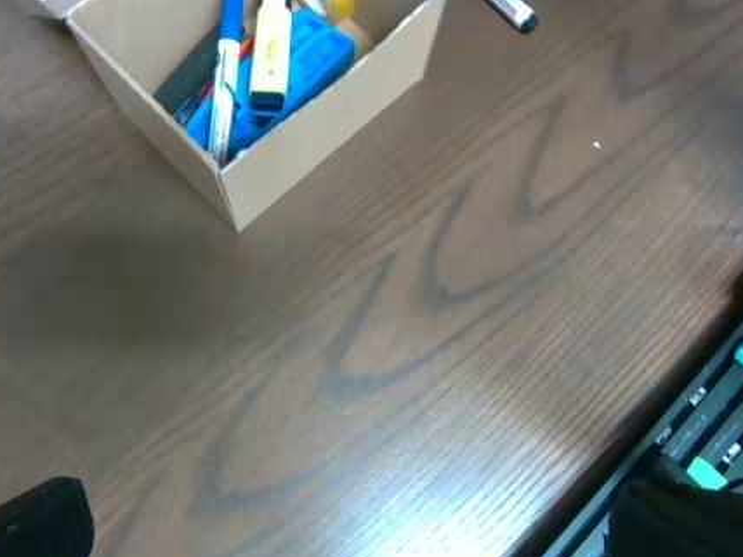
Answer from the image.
1. To aim straight at the marker at 226,73, how far up or down in the gripper's frame should the gripper travel? A rough figure will do.
Up 5 cm.
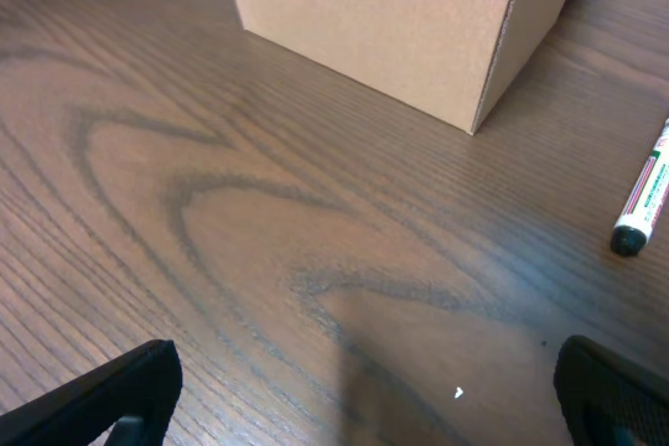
2. To aim straight at the box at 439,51, how far up or down in the gripper's frame should the gripper travel? A rough figure will do.
Up 6 cm.
